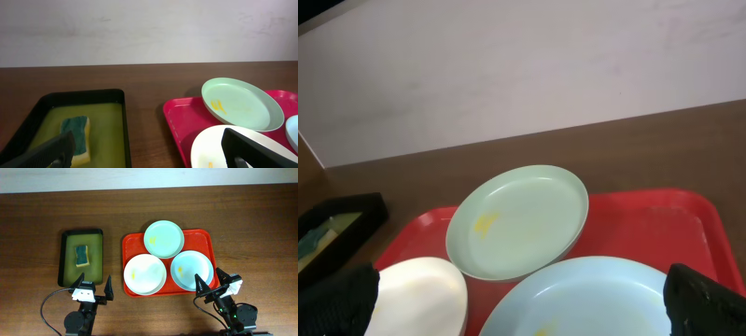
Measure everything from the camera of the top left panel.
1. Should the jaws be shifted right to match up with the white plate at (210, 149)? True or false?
True
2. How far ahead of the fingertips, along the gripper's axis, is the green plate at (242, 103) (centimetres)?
26.7 centimetres
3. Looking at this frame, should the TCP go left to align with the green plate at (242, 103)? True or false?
False
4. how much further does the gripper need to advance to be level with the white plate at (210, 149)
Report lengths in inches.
5.0 inches
